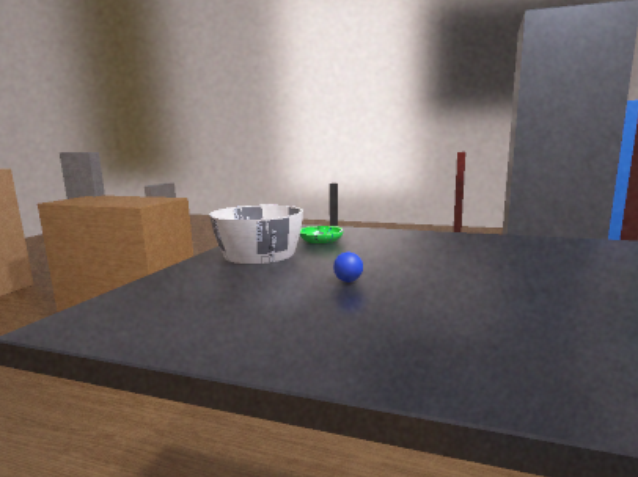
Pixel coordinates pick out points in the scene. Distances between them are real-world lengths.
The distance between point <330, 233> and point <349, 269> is 30.0 cm.
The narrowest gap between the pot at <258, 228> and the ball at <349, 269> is 11.9 cm.
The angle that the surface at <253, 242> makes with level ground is 76°.
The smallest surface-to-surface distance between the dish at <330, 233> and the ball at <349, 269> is 19.1 cm.
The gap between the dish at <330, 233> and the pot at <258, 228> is 3.3 cm.
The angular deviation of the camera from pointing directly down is 77°.
